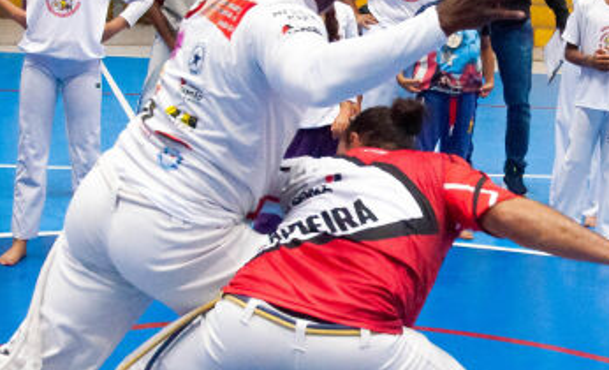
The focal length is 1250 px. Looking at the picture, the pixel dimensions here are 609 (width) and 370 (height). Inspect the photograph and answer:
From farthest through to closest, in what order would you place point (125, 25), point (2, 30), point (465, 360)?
1. point (2, 30)
2. point (125, 25)
3. point (465, 360)

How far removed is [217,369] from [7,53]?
14.0 meters

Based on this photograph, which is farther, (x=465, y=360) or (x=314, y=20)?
(x=465, y=360)

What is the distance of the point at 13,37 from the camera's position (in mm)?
18551

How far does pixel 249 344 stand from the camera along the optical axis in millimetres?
3490

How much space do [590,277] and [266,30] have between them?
4.84 metres

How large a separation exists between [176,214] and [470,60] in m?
5.06

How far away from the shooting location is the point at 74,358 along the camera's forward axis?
13.4ft

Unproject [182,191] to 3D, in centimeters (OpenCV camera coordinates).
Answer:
(-36, 2, 377)

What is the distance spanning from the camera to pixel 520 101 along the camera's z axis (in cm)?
921

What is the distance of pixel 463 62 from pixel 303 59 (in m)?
5.23

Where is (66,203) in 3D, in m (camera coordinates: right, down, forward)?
(-1.71, 0.14, 9.08)

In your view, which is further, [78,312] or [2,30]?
[2,30]

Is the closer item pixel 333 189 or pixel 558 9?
pixel 333 189

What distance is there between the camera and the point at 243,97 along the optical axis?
3700 millimetres

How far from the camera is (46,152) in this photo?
25.0 ft

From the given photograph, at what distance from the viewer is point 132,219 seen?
12.3 ft

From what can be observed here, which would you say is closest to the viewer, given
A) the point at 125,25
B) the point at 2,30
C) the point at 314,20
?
the point at 314,20

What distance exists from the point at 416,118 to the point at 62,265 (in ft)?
4.17

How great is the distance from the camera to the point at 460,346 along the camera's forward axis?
20.6 feet

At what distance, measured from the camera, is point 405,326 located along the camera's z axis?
3793 millimetres

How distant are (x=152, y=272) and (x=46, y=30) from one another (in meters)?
4.19

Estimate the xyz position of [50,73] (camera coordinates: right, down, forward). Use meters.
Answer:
(-1.56, -0.69, 7.81)
